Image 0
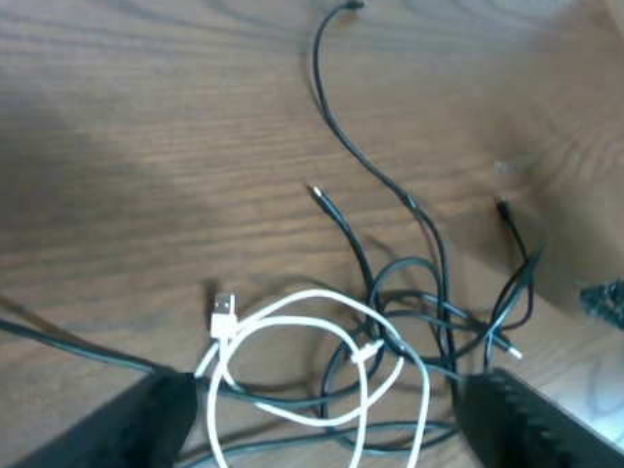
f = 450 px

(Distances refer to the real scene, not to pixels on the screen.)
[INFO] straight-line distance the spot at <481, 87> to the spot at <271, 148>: 0.302 metres.
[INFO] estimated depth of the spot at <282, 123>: 0.365 metres.
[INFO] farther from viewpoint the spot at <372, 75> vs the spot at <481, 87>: The spot at <481, 87>.
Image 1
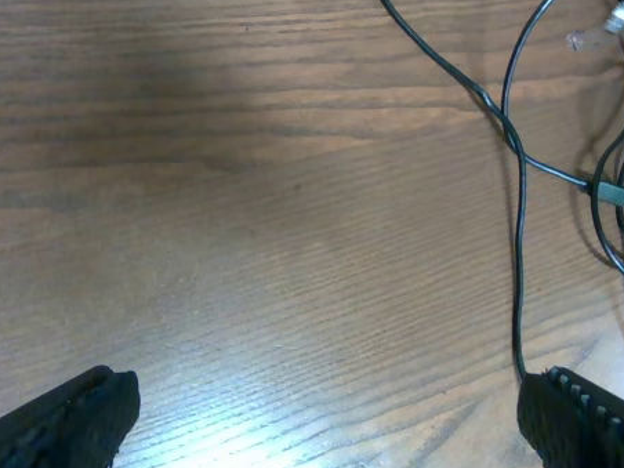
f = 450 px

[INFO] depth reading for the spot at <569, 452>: 0.085 metres.
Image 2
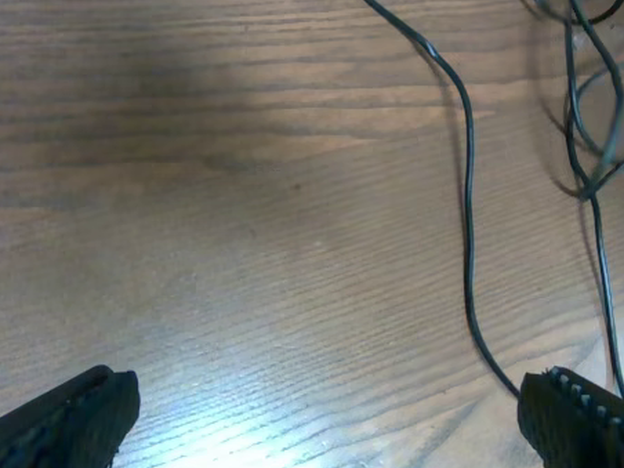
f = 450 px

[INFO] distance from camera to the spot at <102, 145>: 0.240 metres.
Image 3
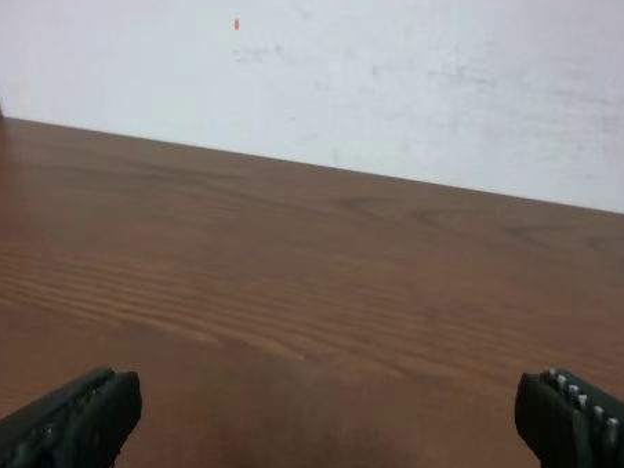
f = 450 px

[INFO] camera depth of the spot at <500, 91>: 0.536 metres.
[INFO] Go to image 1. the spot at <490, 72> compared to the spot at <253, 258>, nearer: The spot at <253, 258>.
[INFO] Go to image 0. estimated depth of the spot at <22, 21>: 0.298 metres.
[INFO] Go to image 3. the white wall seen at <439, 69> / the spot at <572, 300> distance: 0.304 metres.
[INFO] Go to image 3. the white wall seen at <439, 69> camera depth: 0.536 metres.
